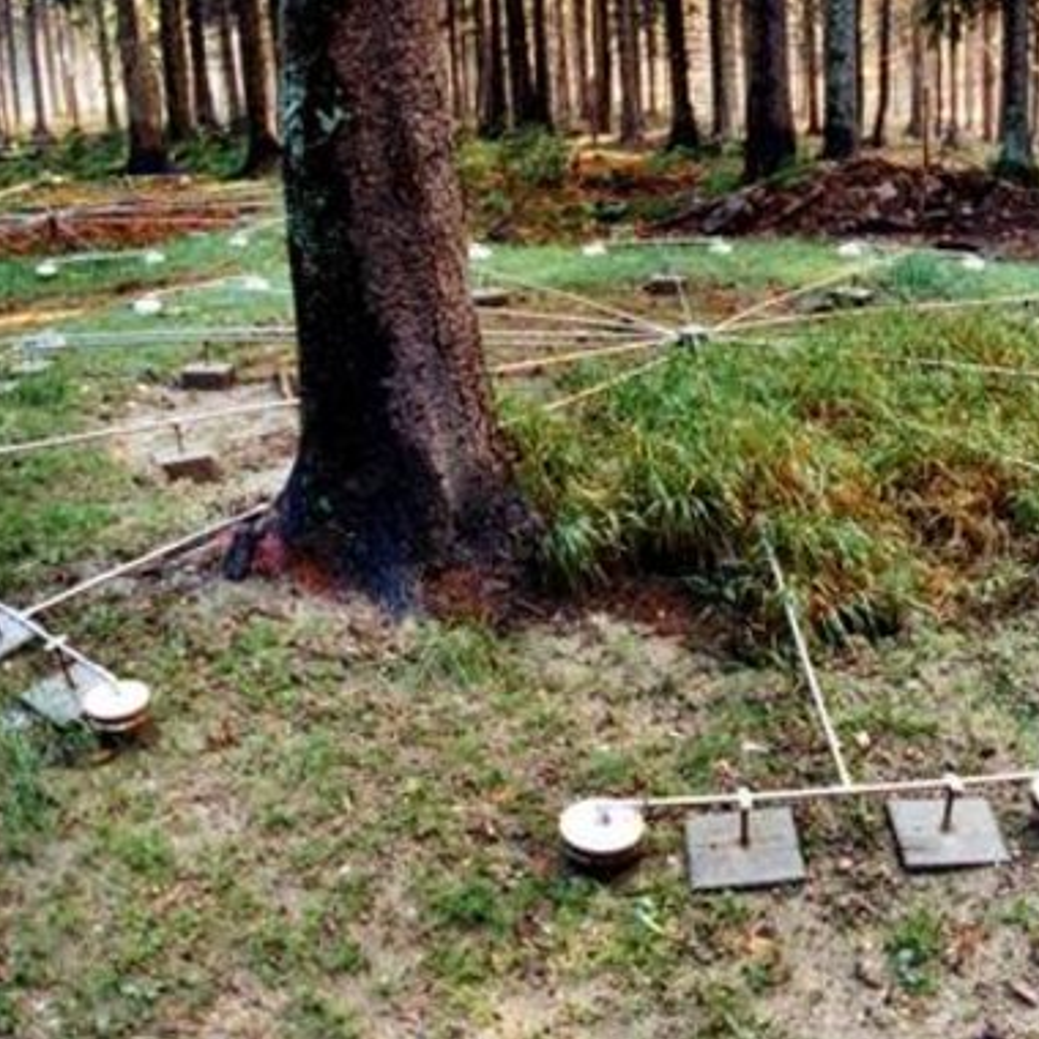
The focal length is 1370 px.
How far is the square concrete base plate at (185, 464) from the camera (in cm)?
489.1
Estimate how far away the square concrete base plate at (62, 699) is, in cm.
361.3
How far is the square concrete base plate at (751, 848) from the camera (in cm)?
307.4
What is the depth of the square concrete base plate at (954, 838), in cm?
313.1
